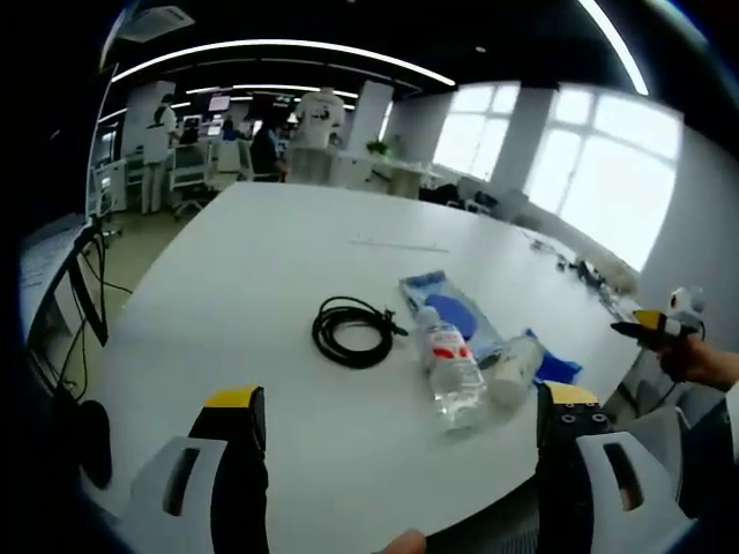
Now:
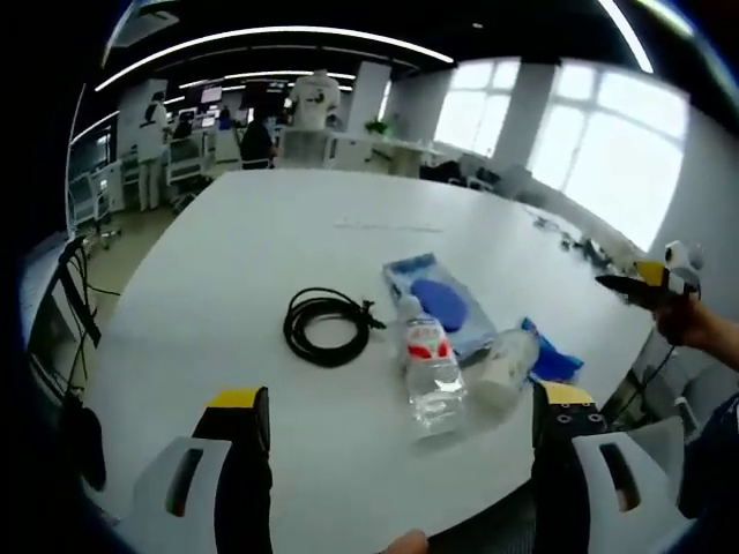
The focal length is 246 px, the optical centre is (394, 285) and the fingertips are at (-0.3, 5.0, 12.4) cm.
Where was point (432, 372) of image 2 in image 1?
[455, 371]
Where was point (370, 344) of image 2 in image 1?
[393, 349]
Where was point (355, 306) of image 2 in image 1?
[378, 315]
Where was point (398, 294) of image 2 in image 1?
[415, 306]
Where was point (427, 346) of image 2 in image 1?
[450, 348]
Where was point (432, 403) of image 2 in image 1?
[457, 398]
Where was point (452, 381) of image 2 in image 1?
[472, 378]
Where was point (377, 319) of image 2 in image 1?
[399, 326]
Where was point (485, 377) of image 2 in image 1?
[499, 377]
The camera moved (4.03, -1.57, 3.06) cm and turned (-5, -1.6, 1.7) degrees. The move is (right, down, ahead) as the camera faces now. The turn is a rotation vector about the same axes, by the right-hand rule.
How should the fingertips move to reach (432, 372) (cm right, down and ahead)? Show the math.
Match in image 1: (455, 371)
Lens distortion: too large to triangulate
Depth: about 22.7 cm
Right of the camera: about 3.6 cm
Down from the camera: about 8.5 cm
Offset = (right, down, depth) - fingertips = (3.6, 8.5, 22.7) - (-0.3, 5.0, 12.4) = (3.9, 3.5, 10.3) cm
Between the fingers? no
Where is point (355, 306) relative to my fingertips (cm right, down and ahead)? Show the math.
Match in image 1: (378, 315)
Lens distortion: small
With the camera's turn undone = (378, 315) rotated by (5, 1.6, -1.7) degrees = (386, 294)
Shift in x = 386 - 355 = 31 px
Pixels from centre = 386 - 394 = -8 px
Depth = (focal length * move right - pixels from centre * move ahead) / shift = (246 * 4.03 - (-8) * 3.06) / 31 = (991.38 - (-24.48)) / 31 = 1015.86 / 31 = 32.8 cm
Right of the camera: about -5.4 cm
Down from the camera: about 2.9 cm
Offset = (right, down, depth) - fingertips = (-5.4, 2.9, 32.8) - (-0.3, 5.0, 12.4) = (-5.1, -2.1, 20.4) cm
Between the fingers? no
